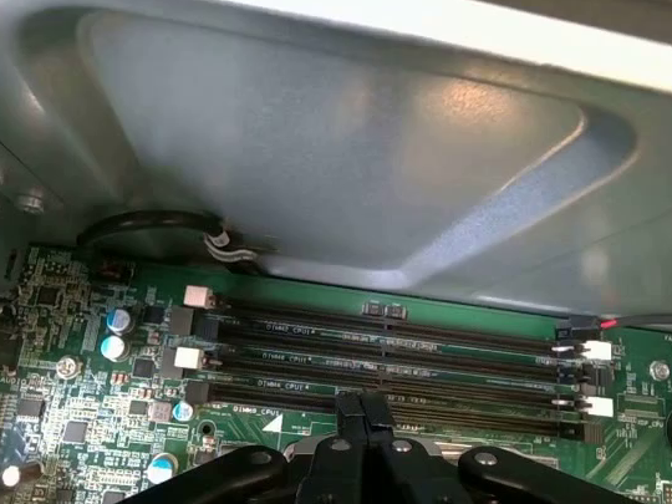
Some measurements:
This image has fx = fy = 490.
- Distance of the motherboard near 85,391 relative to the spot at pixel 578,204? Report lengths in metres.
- 0.159 meters
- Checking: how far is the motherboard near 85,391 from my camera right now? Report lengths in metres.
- 0.163 meters
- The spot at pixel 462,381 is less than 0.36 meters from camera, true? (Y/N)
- Y
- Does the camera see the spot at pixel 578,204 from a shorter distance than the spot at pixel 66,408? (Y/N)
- Y
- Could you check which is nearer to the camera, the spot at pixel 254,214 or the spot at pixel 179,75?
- the spot at pixel 179,75
